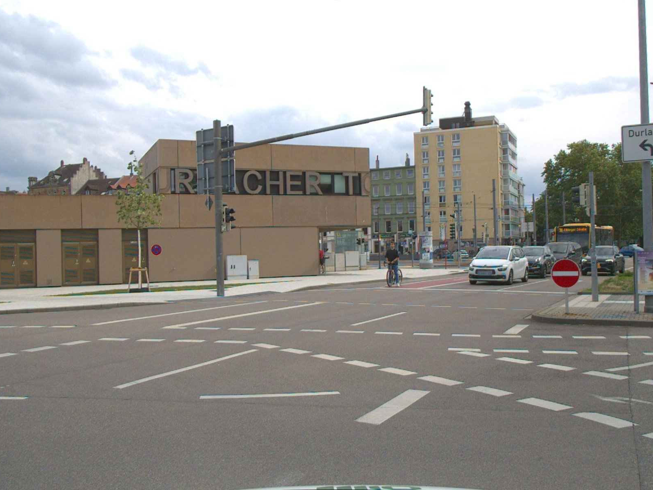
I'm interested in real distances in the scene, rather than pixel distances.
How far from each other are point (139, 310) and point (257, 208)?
20.8 m

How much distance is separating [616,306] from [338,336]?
7568 millimetres

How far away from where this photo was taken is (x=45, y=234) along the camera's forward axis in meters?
34.0

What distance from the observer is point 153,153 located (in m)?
38.5

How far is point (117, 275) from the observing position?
35338 millimetres

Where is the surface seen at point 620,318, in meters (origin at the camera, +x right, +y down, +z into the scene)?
(5.76, 1.36, 12.82)

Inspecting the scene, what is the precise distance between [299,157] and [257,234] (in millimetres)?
5147

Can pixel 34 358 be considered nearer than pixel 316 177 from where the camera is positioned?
Yes

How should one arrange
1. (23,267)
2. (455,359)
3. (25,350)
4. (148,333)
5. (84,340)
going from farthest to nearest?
1. (23,267)
2. (148,333)
3. (84,340)
4. (25,350)
5. (455,359)

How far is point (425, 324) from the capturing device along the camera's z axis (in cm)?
1320

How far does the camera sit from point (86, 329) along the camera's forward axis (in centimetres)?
1288

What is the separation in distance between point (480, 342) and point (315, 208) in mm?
29548

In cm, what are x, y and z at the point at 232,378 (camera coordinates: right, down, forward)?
(-111, 149, 775)

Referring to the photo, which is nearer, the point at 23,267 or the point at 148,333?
the point at 148,333

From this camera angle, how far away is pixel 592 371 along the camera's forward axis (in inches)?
319

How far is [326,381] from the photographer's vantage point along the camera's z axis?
25.5 ft

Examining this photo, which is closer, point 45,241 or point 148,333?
point 148,333

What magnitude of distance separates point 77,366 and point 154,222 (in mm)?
21518

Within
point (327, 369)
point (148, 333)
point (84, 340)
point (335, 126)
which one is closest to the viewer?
point (327, 369)

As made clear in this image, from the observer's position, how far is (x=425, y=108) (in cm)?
2086

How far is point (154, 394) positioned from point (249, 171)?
3196 centimetres

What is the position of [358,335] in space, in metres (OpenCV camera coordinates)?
(0.55, 1.51, 11.58)

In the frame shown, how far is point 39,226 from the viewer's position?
110ft
